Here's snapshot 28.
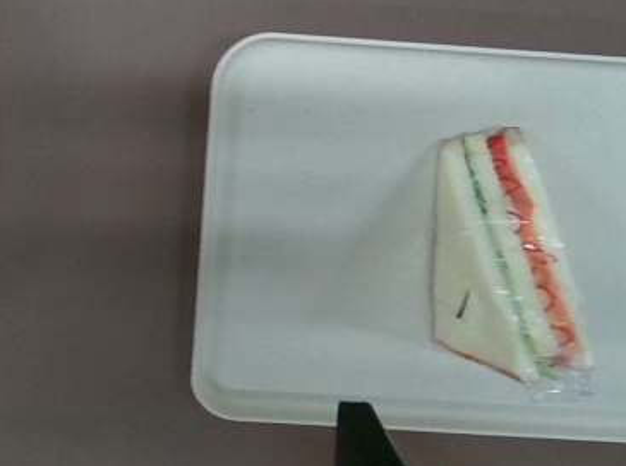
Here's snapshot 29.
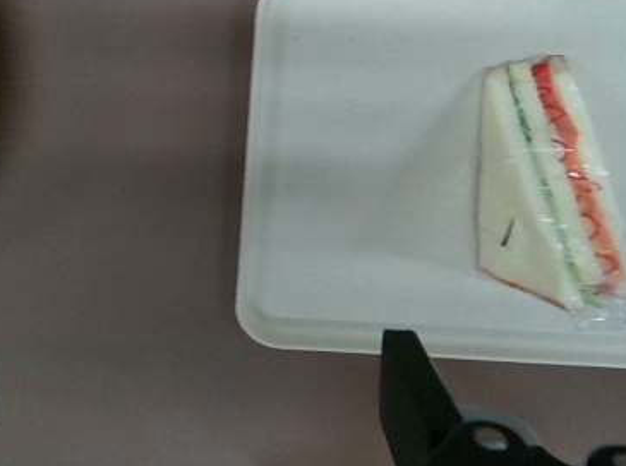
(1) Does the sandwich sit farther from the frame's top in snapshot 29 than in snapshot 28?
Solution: no
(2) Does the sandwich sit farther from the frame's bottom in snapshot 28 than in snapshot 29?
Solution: no
